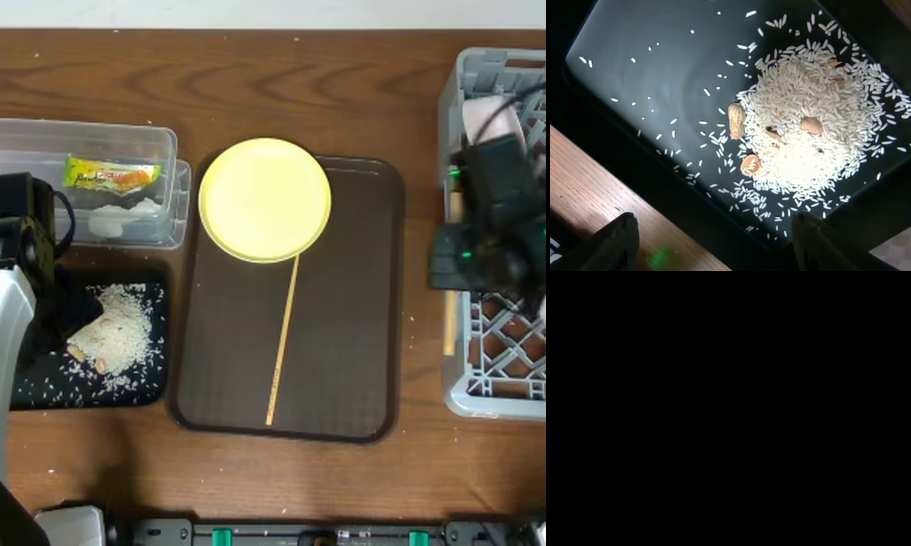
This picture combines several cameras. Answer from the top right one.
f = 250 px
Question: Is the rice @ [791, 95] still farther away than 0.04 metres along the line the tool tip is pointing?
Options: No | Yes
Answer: Yes

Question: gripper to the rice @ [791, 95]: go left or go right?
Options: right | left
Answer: right

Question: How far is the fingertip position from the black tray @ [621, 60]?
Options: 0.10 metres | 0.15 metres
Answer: 0.15 metres

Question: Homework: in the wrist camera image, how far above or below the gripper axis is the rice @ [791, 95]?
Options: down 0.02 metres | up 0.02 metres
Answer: up 0.02 metres

